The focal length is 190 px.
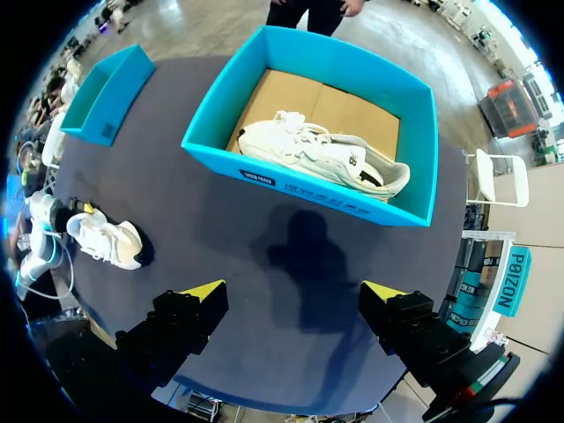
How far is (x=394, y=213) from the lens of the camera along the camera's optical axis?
223mm

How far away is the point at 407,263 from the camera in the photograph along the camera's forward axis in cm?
36.7

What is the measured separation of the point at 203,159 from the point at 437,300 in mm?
654

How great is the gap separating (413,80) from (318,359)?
65.3 cm

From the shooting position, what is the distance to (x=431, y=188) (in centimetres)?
23.3

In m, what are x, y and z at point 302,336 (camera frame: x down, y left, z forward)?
(0.260, -0.018, 0.343)

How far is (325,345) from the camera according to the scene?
0.346 m

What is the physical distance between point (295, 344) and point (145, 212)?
1.472ft

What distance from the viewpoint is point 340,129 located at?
0.356m

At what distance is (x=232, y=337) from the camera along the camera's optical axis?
1.086 feet

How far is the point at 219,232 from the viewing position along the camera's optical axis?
0.337 meters

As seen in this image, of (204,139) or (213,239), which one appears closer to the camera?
(204,139)

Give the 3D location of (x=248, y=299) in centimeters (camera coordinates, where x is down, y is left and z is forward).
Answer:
(16.5, 9.1, 33.8)

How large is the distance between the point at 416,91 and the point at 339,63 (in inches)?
6.82

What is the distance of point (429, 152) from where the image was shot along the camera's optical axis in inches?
9.66

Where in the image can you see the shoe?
(106, 243)

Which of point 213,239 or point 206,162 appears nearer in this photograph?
point 206,162
